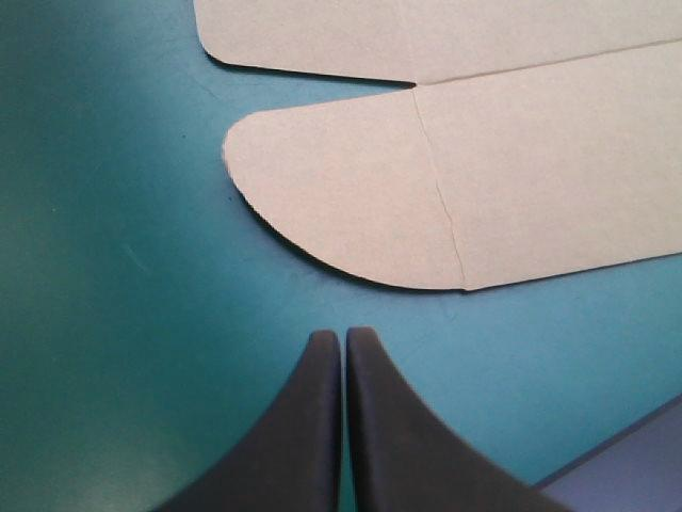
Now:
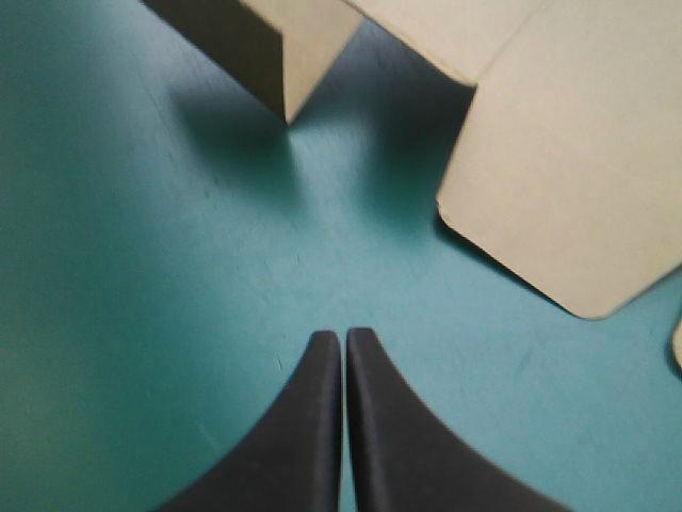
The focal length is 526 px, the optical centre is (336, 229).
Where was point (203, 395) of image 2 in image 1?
[131, 212]
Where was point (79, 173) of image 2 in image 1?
out of view
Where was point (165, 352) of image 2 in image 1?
[77, 158]
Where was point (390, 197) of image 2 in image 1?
out of view
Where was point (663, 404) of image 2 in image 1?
out of view
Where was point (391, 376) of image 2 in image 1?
on the gripper
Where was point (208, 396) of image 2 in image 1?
[138, 214]
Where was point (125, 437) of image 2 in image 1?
[30, 265]
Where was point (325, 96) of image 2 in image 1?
out of view
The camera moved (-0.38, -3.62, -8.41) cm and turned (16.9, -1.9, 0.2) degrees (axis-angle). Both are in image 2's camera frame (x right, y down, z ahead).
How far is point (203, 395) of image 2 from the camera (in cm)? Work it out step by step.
Match in image 1: (131, 212)
Lens distortion: small
Corrected for the turn = (131, 212) rotated by (-16.9, 1.9, -0.2) degrees = (144, 370)
Parallax in x = 144 - 203 = -59 px
Pixels from centre = 144 - 336 = -192 px
Depth = (focal length * move right - pixels from centre * move ahead) / parallax = (526 * (-0.38) - (-192) * (-8.41)) / (-59) = (-199.88 - 1614.72) / (-59) = -1814.6 / (-59) = 30.8 cm
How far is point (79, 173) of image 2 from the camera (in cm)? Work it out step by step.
Match in image 1: out of view, so can't triangulate
Estimated depth ≈ 41.3 cm
